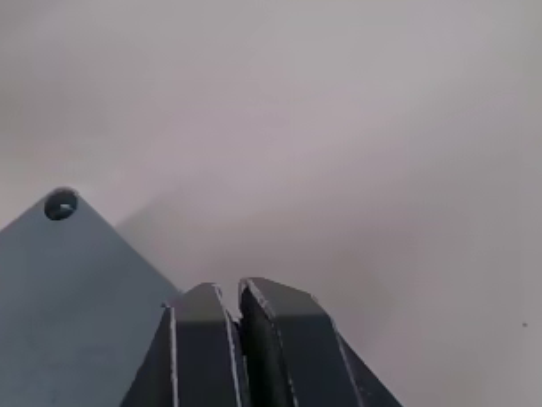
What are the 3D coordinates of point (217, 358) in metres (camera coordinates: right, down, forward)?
(-0.005, 0.016, 0.070)

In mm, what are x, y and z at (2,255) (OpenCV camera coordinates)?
(-53, 10, 133)

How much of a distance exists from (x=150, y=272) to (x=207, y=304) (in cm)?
4.3

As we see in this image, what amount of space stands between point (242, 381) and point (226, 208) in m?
0.140

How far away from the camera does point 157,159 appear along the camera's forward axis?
0.710 ft

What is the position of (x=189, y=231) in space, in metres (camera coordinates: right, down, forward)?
(-0.024, 0.008, 0.202)

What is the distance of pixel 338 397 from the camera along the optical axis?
2.65 inches

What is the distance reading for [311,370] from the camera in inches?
2.74

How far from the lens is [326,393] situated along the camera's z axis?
67 millimetres

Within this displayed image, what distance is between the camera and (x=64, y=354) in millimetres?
117

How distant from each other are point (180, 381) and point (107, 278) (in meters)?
0.065

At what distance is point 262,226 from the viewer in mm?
202

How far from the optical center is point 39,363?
0.383ft

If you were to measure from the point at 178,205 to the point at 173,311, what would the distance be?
4.75 inches

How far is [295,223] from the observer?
202mm

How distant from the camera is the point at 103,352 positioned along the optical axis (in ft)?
0.391

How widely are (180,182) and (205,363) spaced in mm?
146
